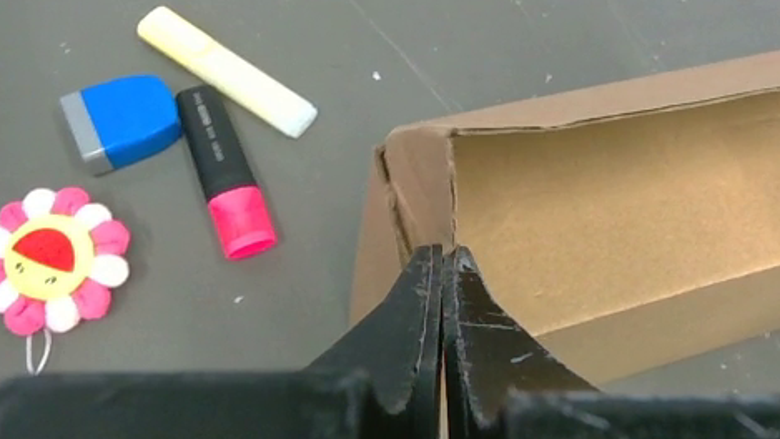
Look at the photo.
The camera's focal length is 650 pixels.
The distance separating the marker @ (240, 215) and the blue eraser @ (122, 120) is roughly 8 cm.
